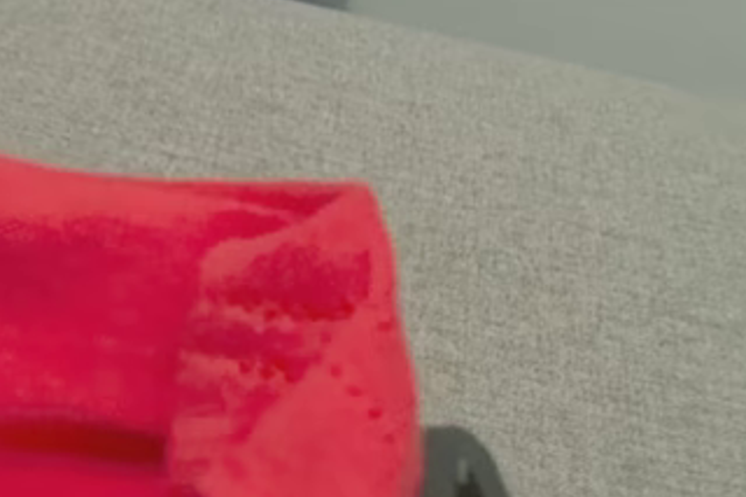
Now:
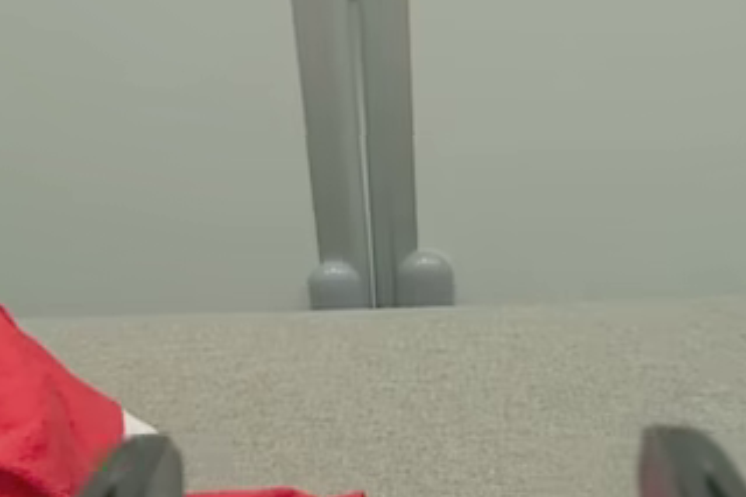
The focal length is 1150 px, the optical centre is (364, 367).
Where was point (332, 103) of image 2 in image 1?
out of view
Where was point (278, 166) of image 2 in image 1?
out of view
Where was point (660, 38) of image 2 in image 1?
out of view
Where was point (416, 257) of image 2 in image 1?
out of view
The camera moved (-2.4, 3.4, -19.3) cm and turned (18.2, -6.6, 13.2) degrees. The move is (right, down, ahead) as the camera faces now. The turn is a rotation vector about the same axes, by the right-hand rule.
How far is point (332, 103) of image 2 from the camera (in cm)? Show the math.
In image 1: out of view, so can't triangulate
Depth ~ 73.5 cm
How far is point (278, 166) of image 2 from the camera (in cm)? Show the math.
In image 1: out of view, so can't triangulate
Depth ~ 75.6 cm
